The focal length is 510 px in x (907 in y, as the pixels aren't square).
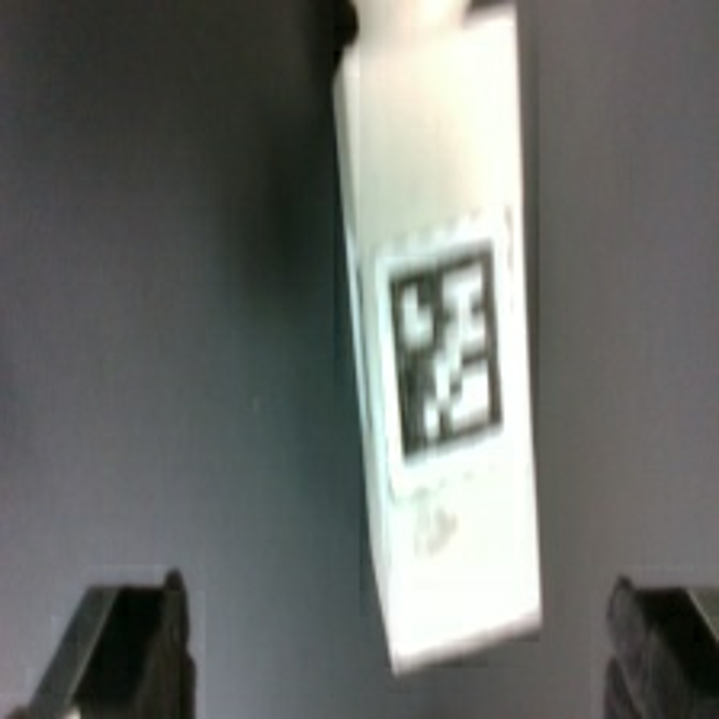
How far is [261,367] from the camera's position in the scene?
0.12m

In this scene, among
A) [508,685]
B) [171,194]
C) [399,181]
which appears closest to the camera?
[399,181]

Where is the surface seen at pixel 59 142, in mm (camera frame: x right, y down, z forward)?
(-65, -25, 109)

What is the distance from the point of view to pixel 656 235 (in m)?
0.13

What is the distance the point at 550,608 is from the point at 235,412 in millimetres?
86

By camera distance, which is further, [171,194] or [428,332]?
[171,194]

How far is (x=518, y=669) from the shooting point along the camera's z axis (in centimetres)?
13.5

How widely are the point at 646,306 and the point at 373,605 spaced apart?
8.2cm

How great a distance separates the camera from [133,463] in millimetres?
118

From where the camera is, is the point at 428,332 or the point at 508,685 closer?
the point at 428,332

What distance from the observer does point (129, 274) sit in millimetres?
114

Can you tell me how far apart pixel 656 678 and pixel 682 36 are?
9.5 centimetres

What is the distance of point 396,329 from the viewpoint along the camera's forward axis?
0.300 ft

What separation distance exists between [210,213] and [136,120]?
0.061ft

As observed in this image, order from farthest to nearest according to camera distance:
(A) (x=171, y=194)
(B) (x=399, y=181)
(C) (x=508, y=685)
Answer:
(C) (x=508, y=685) > (A) (x=171, y=194) > (B) (x=399, y=181)

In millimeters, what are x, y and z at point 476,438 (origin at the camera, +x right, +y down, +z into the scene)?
(21, 9, 95)

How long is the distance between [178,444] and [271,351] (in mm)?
25

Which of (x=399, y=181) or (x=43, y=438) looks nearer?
(x=399, y=181)

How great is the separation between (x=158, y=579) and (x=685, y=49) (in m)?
0.15

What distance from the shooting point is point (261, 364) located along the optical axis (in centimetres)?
11.9

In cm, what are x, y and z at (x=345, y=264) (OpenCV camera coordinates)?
(-0.5, -1.2, 11.9)

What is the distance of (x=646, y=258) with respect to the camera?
12.9 cm

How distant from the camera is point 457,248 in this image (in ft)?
0.30
